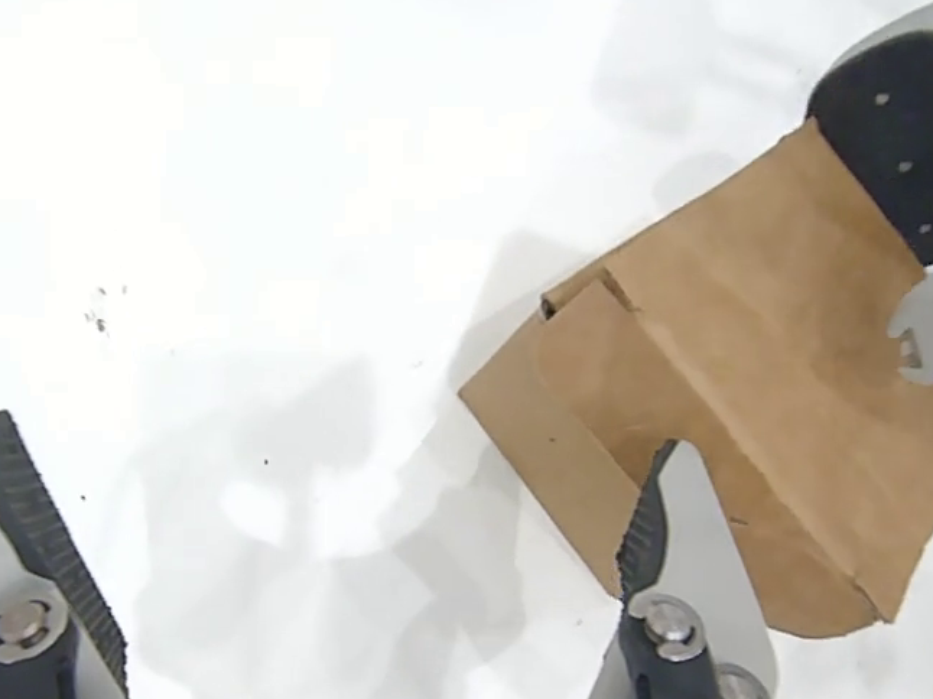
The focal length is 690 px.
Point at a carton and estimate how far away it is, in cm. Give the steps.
Position in the image: (732, 406)
Opposite edges: (625, 242), (897, 610)
Size in pixels = √((897 - 625)² + (610 - 242)²) = 458 px
Actual size ≈ 8.4 cm
Distance from the camera = focal length · actual size / size in pixels = 690 · 8.4 / 458 = 12.7 cm
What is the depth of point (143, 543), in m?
0.199
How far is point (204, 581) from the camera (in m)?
0.199
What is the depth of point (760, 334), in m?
0.132
